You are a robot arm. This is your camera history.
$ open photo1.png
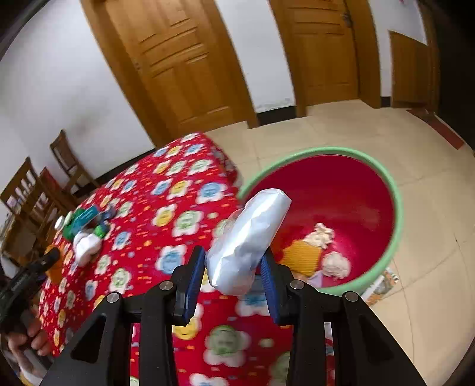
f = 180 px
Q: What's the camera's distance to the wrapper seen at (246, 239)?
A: Approx. 10.1cm
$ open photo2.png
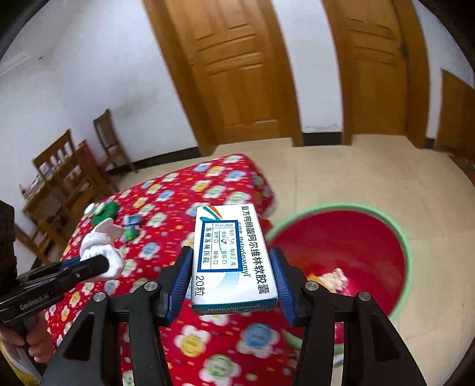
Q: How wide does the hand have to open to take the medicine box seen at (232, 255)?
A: Approx. 4.8cm
